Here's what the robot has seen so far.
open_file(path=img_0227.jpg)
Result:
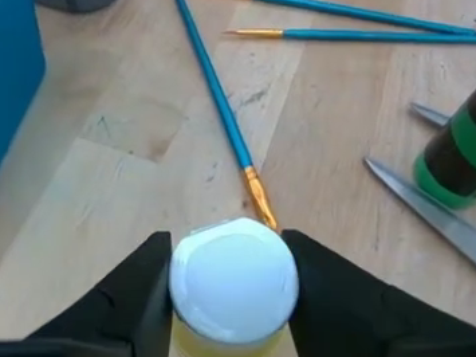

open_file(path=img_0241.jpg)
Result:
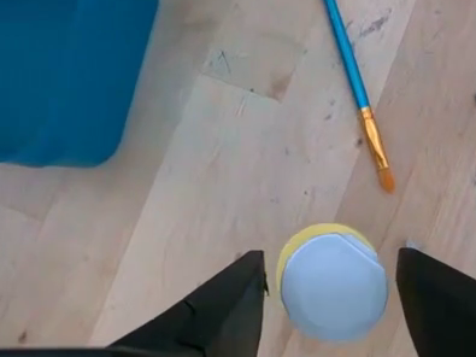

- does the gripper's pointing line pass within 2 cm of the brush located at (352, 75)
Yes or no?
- No.
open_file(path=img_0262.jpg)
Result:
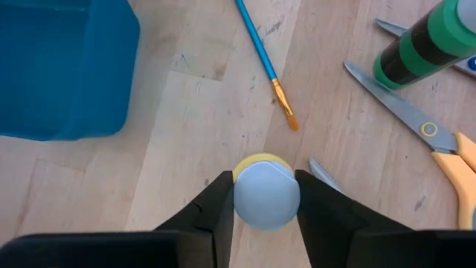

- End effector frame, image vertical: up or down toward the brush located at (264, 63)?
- To point right at the brush located at (264, 63), the image-frame shift for the gripper is up.
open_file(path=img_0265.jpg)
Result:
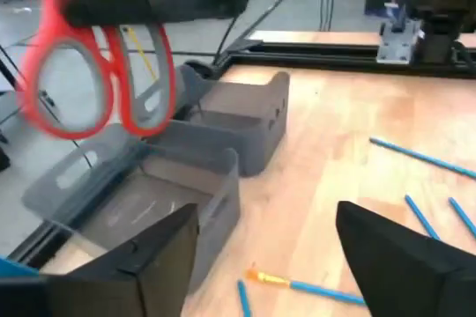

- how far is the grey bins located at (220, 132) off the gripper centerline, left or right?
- To be in line with the grey bins located at (220, 132), the fingertips should slide 3.1 cm left.
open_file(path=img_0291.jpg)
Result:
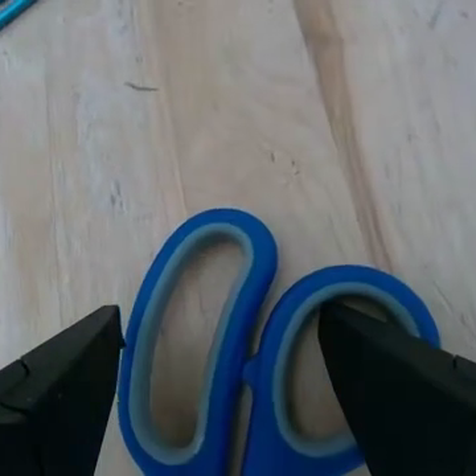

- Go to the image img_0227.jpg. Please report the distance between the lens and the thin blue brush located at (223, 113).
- The camera is separated from the thin blue brush located at (223, 113) by 22.1 cm.
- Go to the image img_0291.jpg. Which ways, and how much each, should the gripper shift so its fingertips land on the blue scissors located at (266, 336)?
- The move that takes the tool tip to the blue scissors located at (266, 336), in its own frame, is 1.1 cm right, 0.1 cm down and 0.7 cm back.
